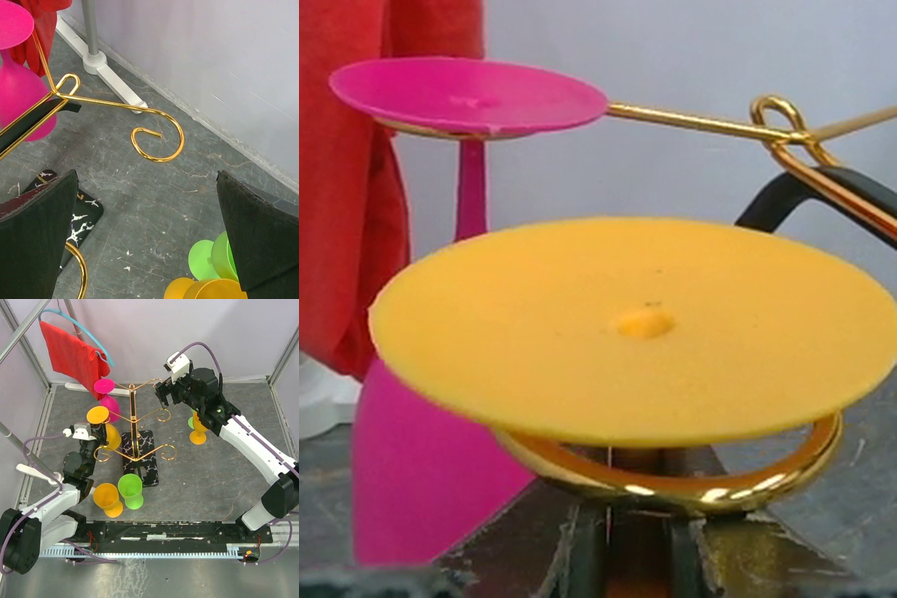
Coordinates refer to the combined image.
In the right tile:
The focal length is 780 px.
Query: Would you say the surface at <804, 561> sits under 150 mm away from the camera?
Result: yes
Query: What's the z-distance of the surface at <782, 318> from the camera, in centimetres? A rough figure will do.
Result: 11 cm
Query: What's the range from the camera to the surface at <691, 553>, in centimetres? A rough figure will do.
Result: 8 cm
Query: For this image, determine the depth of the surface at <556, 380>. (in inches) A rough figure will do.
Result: 4 in
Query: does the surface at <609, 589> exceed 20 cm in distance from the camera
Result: no
